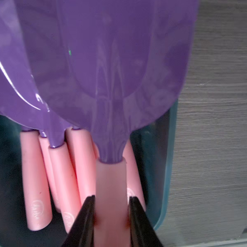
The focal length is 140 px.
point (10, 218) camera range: 13.1 centimeters.
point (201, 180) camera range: 22.5 centimeters.
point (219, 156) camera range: 21.2 centimeters.
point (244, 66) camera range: 16.5 centimeters.
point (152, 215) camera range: 14.8 centimeters.
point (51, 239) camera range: 14.7 centimeters.
